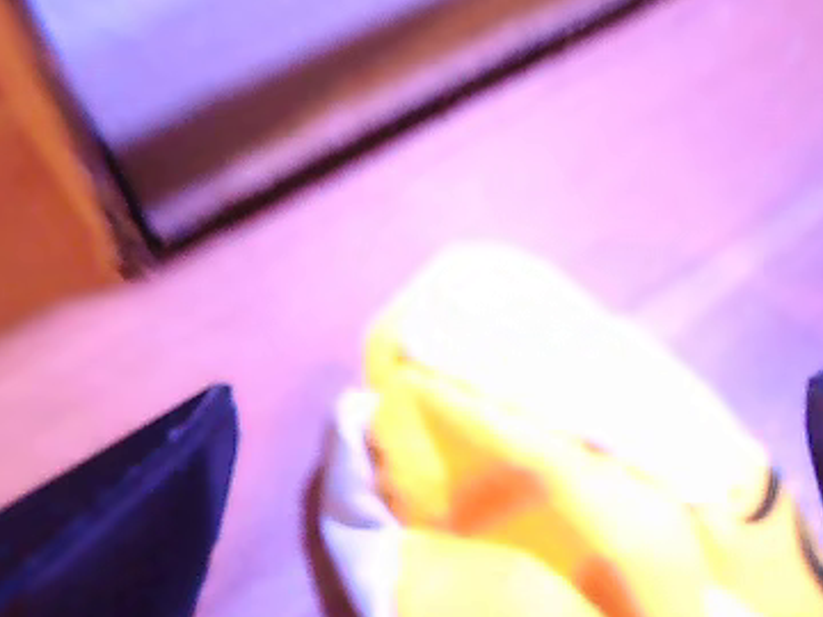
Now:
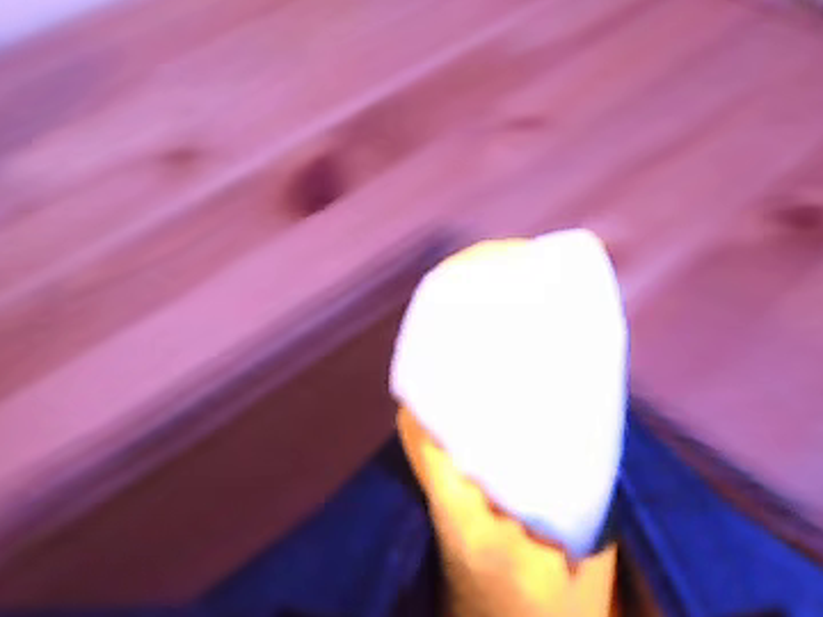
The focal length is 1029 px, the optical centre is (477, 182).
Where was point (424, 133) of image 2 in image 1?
out of view
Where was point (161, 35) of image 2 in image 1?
out of view
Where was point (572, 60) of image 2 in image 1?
out of view
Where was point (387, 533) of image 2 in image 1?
on the gripper
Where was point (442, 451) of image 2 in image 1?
moved
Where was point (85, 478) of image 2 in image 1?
out of view
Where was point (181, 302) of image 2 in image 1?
out of view
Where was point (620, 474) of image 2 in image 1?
on the gripper
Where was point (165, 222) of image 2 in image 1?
out of view
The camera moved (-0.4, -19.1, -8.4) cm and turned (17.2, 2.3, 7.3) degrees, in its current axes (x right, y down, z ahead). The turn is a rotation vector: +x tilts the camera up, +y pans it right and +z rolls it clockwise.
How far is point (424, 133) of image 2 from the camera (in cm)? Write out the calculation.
Match in image 1: out of view, so can't triangulate
Depth by eye ≈ 56.1 cm
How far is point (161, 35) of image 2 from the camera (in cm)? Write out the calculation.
Match in image 1: out of view, so can't triangulate
Depth by eye ≈ 63.9 cm
